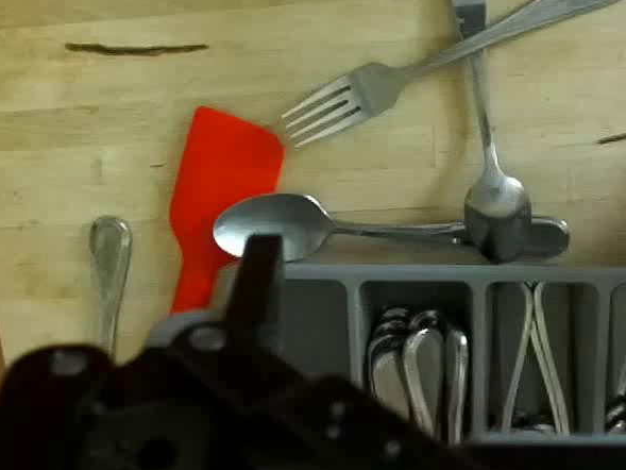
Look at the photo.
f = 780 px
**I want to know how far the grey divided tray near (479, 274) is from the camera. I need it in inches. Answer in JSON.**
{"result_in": 15.5}

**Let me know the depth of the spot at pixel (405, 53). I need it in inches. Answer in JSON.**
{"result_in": 16.0}

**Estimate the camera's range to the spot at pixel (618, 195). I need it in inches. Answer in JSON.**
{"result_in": 16.2}

